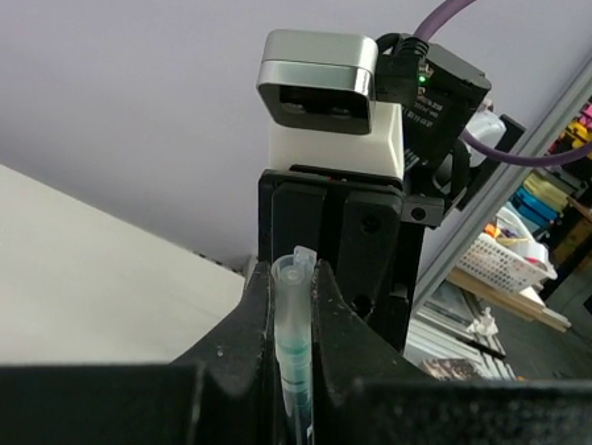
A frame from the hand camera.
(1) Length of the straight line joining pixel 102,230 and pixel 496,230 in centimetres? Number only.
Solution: 88
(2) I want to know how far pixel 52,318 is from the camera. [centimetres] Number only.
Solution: 58
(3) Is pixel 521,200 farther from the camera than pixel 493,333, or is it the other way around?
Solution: pixel 521,200
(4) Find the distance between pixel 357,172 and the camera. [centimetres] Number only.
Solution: 22
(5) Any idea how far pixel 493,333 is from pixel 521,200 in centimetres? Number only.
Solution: 459
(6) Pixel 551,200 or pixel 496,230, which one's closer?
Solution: pixel 496,230
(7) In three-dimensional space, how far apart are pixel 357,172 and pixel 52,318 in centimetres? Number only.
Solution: 48
